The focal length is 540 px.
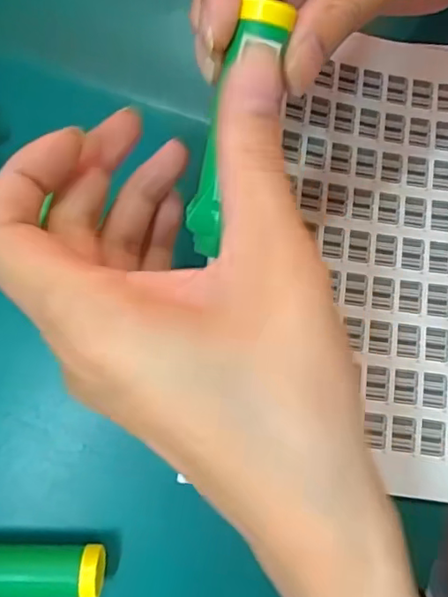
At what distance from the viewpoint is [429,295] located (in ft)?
0.83

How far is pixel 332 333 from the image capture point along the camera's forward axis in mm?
136

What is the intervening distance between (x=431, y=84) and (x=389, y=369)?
140 millimetres

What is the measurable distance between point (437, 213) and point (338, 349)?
0.15m

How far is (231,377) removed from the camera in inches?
5.21

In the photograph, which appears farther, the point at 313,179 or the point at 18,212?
the point at 313,179

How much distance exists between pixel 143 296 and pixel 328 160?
0.14m

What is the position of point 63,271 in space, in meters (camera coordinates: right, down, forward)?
(-0.042, -0.008, 0.141)

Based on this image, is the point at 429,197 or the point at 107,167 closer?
the point at 107,167

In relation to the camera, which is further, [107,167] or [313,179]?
[313,179]

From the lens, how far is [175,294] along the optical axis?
0.460 ft

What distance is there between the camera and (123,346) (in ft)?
0.44

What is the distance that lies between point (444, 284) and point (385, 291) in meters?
0.03

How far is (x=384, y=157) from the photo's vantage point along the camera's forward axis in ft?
0.83

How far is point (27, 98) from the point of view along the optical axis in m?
0.29

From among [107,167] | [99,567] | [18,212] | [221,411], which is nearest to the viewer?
[221,411]

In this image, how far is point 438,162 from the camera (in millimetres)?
256

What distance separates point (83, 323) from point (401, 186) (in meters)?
0.18

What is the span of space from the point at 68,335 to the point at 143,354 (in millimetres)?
20

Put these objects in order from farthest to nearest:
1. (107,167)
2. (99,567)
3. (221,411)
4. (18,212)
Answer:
(99,567) → (107,167) → (18,212) → (221,411)

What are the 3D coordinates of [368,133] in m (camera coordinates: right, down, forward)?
(0.069, -0.080, 0.251)

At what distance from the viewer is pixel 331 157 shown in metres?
0.25

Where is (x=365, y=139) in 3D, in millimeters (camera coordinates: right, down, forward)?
(68, -77, 251)
